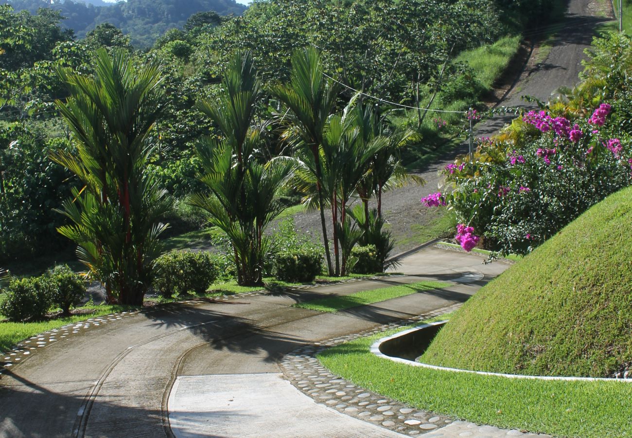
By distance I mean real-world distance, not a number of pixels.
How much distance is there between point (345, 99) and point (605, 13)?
37.9 m

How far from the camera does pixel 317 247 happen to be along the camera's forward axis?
16.7 m

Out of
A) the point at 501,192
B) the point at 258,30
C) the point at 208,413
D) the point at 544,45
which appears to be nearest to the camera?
the point at 208,413

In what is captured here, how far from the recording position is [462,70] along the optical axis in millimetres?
35750

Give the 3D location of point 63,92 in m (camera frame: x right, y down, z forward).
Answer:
(-16.63, -8.32, 39.56)

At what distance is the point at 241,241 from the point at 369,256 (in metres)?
5.10

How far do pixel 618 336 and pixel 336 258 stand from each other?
10.2 metres

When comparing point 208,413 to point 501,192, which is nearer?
point 208,413

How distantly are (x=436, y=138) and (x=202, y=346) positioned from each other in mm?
29268

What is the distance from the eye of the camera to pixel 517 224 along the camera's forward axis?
889 cm

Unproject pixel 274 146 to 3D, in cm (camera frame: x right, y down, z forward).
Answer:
(-212, -372, 3094)

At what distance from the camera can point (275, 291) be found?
1216cm

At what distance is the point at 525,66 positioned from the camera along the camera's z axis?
150 feet

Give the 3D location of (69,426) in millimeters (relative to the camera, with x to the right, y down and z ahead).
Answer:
(-2041, 1714, 4969)

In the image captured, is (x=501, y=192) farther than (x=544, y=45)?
No

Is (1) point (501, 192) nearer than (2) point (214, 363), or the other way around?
(2) point (214, 363)

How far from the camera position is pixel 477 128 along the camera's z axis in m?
35.4

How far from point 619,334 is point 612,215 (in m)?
1.49

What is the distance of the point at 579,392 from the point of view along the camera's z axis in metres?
4.56

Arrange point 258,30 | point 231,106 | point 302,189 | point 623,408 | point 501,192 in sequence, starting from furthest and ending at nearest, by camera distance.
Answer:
point 258,30, point 302,189, point 231,106, point 501,192, point 623,408

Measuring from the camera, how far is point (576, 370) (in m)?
5.17

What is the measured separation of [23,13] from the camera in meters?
45.2

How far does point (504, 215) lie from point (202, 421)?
5.78 m
